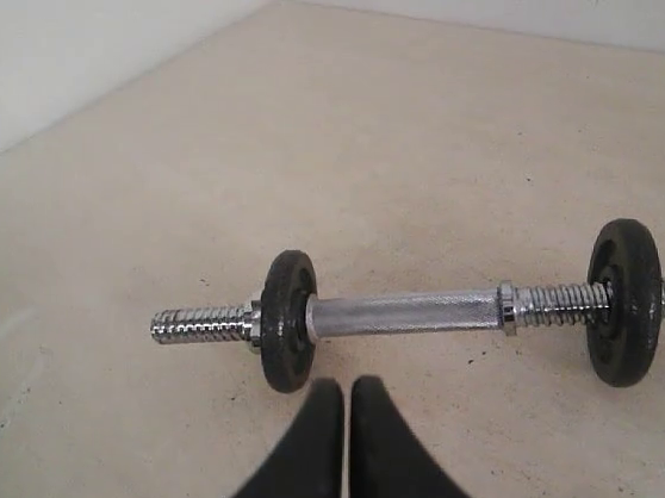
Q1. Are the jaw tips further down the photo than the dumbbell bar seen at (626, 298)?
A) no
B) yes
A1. B

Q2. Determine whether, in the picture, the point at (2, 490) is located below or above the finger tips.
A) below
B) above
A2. A

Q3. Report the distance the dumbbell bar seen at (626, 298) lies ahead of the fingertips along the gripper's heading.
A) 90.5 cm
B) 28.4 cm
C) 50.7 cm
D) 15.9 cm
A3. D

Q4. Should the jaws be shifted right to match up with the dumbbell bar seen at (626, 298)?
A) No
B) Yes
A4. B

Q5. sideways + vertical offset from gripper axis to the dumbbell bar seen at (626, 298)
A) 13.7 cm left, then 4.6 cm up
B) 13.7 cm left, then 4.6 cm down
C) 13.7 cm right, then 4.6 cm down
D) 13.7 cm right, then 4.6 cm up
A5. C

